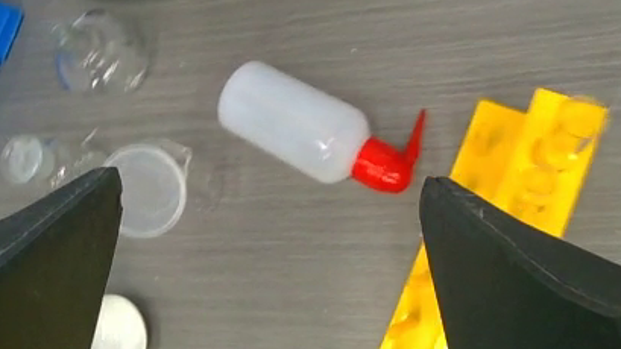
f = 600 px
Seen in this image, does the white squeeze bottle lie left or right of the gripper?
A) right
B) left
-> A
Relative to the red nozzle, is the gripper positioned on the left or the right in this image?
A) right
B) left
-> B
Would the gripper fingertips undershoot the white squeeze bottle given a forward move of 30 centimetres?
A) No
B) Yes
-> A
